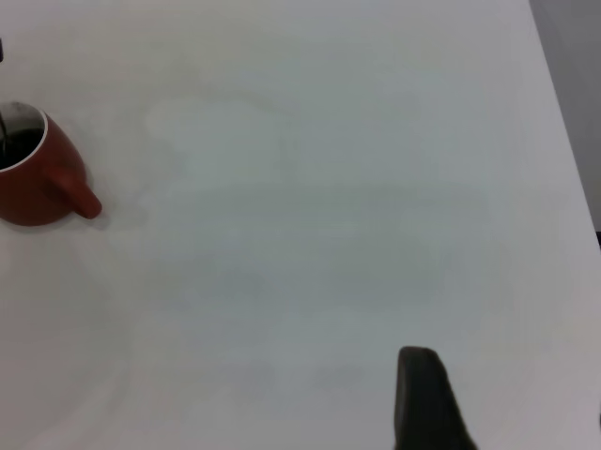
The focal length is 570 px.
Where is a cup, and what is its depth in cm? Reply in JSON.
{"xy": [37, 179], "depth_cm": 48.1}
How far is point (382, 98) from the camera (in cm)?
61.7
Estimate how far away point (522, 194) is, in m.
0.557
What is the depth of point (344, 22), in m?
0.675
